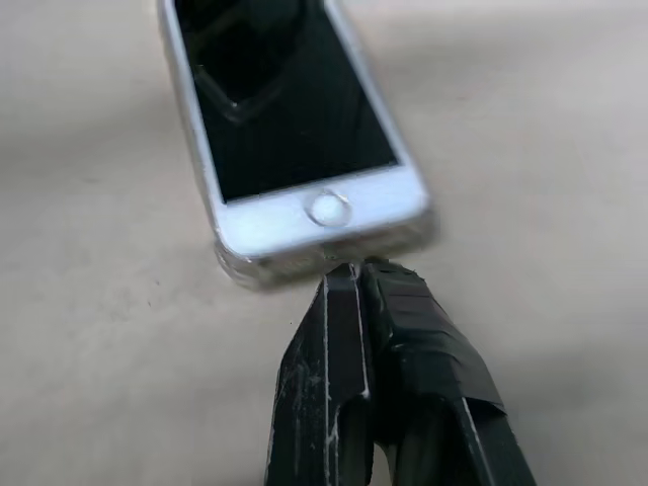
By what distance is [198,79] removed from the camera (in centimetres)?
11.8

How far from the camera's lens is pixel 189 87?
0.381 ft

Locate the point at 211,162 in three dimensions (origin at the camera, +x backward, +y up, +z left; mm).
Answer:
(-106, 21, 29)

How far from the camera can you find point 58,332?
0.097 m

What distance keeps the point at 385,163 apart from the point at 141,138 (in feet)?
0.236

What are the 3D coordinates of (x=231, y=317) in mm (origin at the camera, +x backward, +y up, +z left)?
(-102, -19, 22)

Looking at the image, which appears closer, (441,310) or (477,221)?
(441,310)

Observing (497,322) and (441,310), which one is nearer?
(441,310)

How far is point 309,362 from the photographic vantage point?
61 millimetres

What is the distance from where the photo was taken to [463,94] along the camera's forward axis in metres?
0.133

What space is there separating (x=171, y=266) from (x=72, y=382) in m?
0.035

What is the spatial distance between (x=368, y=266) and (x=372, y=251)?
0.022 metres

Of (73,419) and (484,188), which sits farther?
(484,188)

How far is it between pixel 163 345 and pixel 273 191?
47 millimetres

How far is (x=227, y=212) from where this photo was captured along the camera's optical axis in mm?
100

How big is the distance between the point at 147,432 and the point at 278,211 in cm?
6.0

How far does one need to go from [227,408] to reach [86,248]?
56mm

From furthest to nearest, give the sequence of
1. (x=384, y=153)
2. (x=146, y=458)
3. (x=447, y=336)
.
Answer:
1. (x=384, y=153)
2. (x=146, y=458)
3. (x=447, y=336)

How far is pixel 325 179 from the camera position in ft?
0.348

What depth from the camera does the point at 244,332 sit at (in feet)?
0.329

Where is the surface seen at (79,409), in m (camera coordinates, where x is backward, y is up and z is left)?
(-0.091, -0.039, 0.055)

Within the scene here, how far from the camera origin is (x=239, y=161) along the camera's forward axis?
0.107 m

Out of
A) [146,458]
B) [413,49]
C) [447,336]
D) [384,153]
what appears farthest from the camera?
[413,49]
